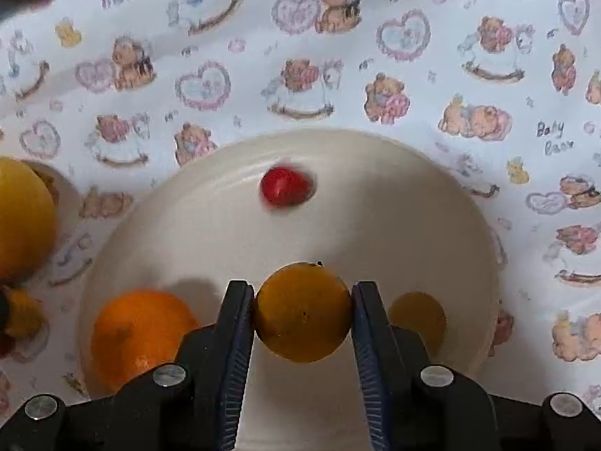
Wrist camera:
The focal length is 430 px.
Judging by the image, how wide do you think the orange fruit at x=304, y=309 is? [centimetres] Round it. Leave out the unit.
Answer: 3
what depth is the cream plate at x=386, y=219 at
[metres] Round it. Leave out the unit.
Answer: 0.21
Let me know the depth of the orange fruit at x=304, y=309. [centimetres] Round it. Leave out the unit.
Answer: 11
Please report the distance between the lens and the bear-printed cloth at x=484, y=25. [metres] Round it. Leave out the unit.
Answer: 0.25
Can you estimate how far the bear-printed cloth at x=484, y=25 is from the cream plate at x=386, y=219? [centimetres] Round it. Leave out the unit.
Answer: 15
